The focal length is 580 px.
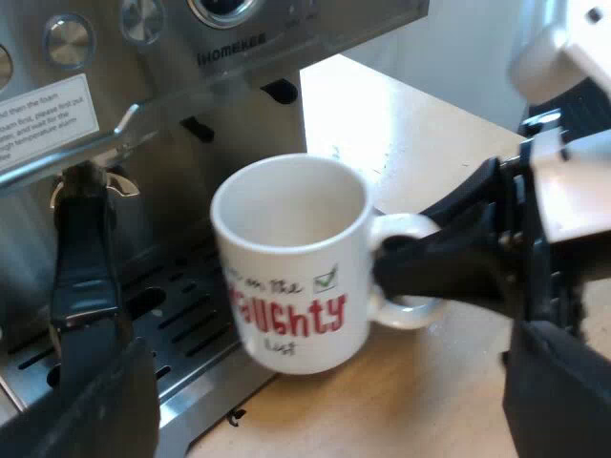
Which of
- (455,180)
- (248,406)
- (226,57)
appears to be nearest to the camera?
(226,57)

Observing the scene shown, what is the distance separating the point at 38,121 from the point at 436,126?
554 mm

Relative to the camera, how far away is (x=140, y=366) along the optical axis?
10.9 cm

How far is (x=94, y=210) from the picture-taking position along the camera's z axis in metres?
0.252

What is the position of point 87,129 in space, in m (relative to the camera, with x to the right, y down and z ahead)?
(-0.087, -0.044, 0.225)

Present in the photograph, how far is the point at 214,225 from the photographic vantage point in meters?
0.284

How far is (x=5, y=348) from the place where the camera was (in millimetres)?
364

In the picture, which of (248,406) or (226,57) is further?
(248,406)

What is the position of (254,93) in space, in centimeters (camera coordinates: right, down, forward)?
(-4.4, -11.3, 43.4)

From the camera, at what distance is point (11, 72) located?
0.636 feet

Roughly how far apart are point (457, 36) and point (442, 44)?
0.161 ft

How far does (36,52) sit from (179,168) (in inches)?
8.50

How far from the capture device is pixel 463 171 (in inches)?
24.80

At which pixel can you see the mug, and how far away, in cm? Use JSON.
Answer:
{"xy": [286, 267], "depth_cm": 26.6}

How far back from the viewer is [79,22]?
202 millimetres

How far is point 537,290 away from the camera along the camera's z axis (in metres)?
0.224

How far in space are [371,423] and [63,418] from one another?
1.119 ft

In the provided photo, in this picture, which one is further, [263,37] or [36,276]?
[36,276]
